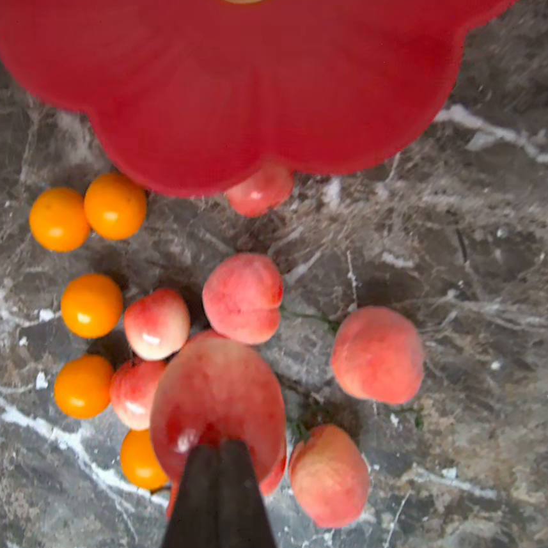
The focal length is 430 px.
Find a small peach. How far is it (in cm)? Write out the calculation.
Pixel: (328, 471)
Edges: (296, 497), (362, 458)
Span in the image = √((362 − 296)² + (497 − 458)²) = 77 px
Physical span ≈ 3.6 cm
Distance = focal length × physical span ÷ span in the image = 430 × 3.6 ÷ 77 = 20.1 cm
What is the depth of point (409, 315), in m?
0.225
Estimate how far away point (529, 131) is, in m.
0.210
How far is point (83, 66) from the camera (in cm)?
21.0
